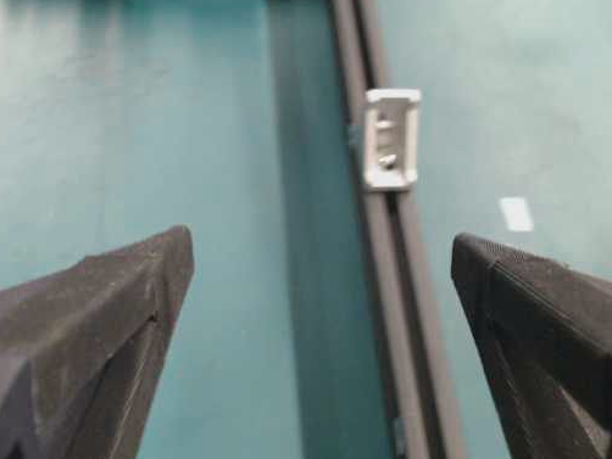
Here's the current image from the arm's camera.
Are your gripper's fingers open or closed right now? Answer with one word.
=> Open
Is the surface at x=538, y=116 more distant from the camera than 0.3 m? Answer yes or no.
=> yes
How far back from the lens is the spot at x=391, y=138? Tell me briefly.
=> Roughly 0.307 m.
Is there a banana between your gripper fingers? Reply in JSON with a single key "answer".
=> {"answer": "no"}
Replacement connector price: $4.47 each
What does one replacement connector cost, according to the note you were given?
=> $4.47 each
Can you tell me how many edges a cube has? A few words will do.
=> Twelve edges
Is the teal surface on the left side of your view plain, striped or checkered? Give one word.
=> Plain
